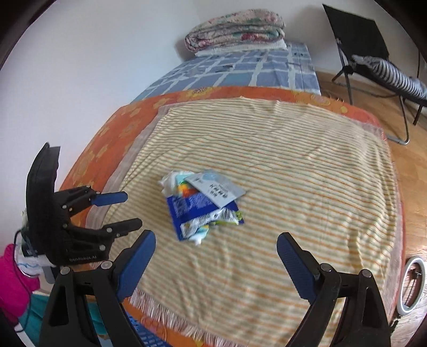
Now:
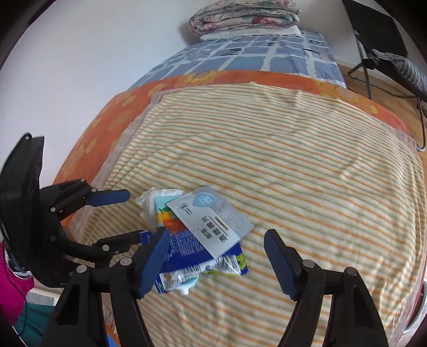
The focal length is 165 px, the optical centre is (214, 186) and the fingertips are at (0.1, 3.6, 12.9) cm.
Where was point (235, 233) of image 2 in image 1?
[233, 194]
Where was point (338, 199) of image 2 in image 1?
[306, 172]
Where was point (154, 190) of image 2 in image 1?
[174, 172]
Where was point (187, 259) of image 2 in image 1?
[201, 210]
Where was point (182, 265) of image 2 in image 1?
[198, 214]
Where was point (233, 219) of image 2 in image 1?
[231, 187]
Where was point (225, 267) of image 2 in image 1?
[228, 216]
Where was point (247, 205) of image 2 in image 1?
[240, 179]
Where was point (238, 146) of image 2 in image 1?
[232, 143]
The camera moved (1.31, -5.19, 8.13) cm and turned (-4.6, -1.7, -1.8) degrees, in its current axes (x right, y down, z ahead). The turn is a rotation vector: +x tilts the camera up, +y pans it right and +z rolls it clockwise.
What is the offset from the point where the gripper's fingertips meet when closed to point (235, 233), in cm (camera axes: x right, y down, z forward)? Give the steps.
Same point in image 1: (233, 194)
Lens distortion: small
Corrected for the turn = (233, 194) rotated by (4.6, 1.7, 1.8) degrees = (238, 181)
Parallax in y = 181 − 233 = -52 px
Pixels from centre = 181 − 186 = -5 px
Depth = (focal length × move down − pixels from centre × move ahead) / parallax = (165 × (-5.19) − (-5) × 8.13) / (-52) = (-856.35 − (-40.65)) / (-52) = -815.7 / (-52) = 15.7 cm
Right of the camera ≈ 2.0 cm
Down from the camera ≈ 4.7 cm
Offset = (right, down, depth) − fingertips = (2.0, 4.7, 15.7) − (0.1, 3.6, 12.9) = (1.9, 1.1, 2.8) cm
Between the fingers? no
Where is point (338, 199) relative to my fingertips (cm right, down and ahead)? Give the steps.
Same point in image 1: (306, 172)
Lens distortion: too large to triangulate
Depth ≈ 15.1 cm
Right of the camera ≈ 14.4 cm
Down from the camera ≈ 1.6 cm
Offset = (right, down, depth) − fingertips = (14.4, 1.6, 15.1) − (0.1, 3.6, 12.9) = (14.3, -2.0, 2.2) cm
Between the fingers? no
